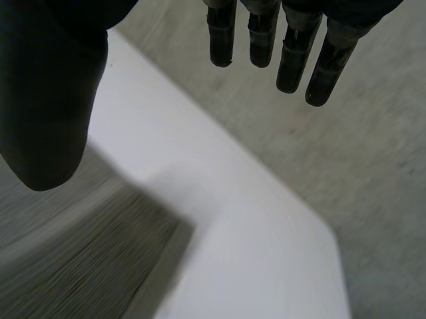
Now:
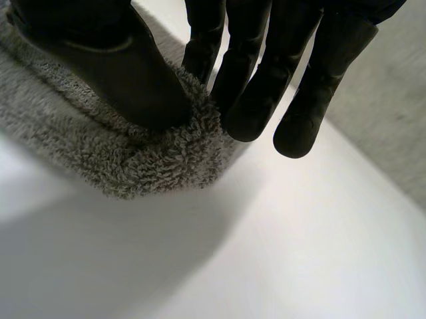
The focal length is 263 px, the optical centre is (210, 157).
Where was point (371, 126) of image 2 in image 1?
[269, 139]
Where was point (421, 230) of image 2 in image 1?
[313, 235]
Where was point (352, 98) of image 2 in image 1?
[250, 113]
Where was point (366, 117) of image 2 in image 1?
[264, 131]
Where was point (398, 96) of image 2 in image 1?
[288, 111]
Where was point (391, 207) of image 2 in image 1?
[286, 217]
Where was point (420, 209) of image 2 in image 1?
[315, 212]
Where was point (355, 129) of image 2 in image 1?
[255, 143]
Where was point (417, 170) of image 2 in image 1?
[310, 178]
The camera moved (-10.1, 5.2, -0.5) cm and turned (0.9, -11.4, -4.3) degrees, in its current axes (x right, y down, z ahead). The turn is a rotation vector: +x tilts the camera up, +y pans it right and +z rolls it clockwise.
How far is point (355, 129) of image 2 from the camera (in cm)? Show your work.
Match in image 1: (255, 143)
Lens distortion: small
Corrected for the turn = (255, 143) rotated by (-0.9, 11.4, 4.3) degrees = (312, 152)
Disparity in x = 312 - 355 = -43 px
Pixels from centre = 312 - 210 = 102 px
Depth = (focal length × move right - pixels from centre × move ahead) / disparity = (263 × (-10.1) - 102 × (-0.5)) / (-43) = (-2656.3 - (-51)) / (-43) = -2605.3 / (-43) = 60.6 cm
